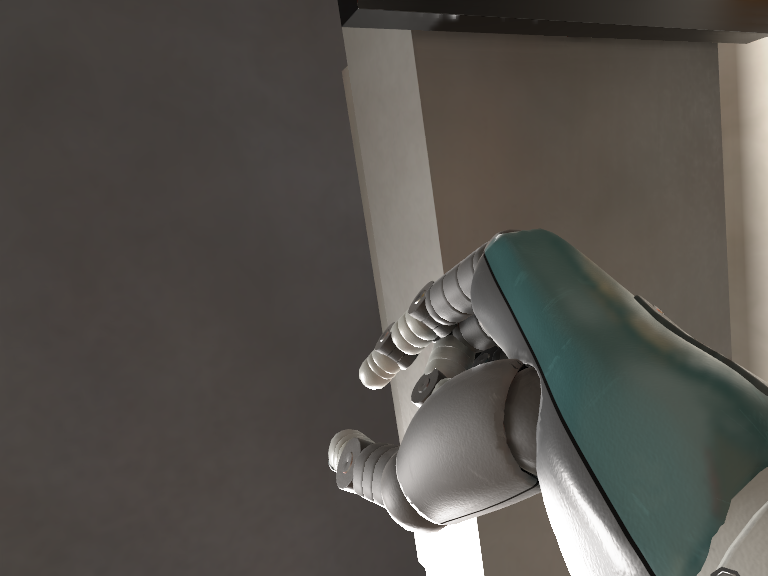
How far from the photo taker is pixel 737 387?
0.07 m

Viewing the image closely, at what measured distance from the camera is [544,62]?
151.3 centimetres

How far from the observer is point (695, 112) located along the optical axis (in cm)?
188.5

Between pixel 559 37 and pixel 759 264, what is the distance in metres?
3.08

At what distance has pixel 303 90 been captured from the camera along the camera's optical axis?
3.50m

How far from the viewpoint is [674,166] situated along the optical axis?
1.85 m

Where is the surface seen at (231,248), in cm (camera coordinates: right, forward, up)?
(-106.5, 333.7, 27.6)

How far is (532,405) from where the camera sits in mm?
92

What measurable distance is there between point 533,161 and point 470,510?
61.01 inches

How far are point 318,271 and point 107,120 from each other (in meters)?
1.66

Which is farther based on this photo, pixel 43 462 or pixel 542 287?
pixel 43 462

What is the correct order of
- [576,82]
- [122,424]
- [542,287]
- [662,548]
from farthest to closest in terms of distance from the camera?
[122,424] > [576,82] > [542,287] > [662,548]

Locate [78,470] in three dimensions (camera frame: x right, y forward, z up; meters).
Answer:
(-1.918, 2.999, -1.146)

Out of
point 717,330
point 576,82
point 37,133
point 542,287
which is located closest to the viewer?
point 542,287

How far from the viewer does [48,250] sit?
2857 millimetres

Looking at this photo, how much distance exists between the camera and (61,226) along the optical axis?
287.9cm

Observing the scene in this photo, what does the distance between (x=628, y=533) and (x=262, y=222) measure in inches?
138.32

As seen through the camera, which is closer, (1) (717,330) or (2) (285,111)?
(1) (717,330)

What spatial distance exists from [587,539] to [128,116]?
3.54m

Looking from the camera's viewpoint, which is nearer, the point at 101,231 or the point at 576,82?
the point at 576,82

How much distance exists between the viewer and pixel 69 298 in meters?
2.92

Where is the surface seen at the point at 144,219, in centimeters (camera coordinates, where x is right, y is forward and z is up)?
(-154.4, 307.9, 44.2)
